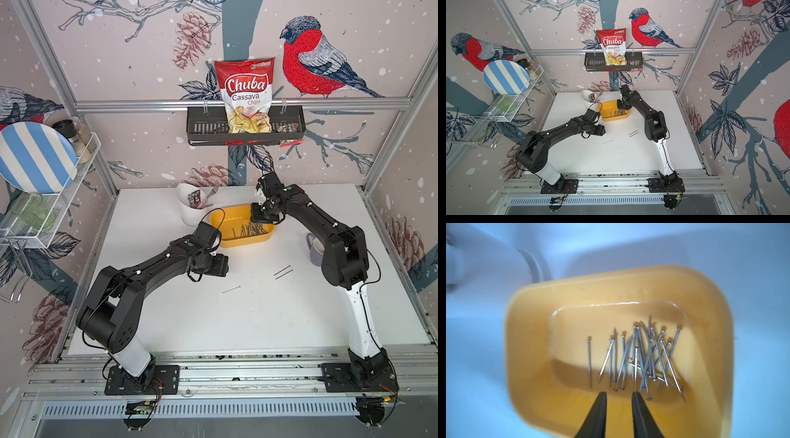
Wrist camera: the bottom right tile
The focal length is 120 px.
Query: Left or right of the claw is the box @ column 529, row 353?
Result: Left
Query: How far must I push the gripper forward so the fingertips line up with the box @ column 529, row 353 (centimeters)? Roughly is fine. Say it as you would aloud.
Result: Eight centimetres
